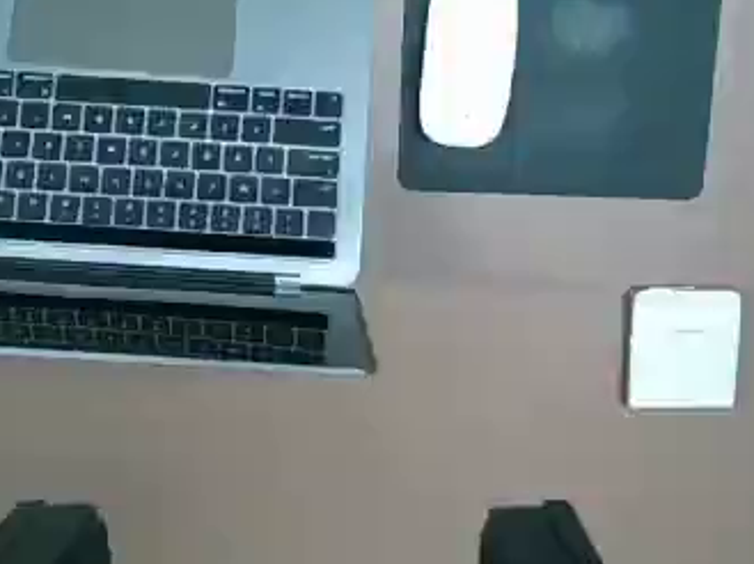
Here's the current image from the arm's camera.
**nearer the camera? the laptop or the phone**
The laptop

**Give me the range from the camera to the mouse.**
About 56.1 cm

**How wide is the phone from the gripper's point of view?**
About 7.9 cm

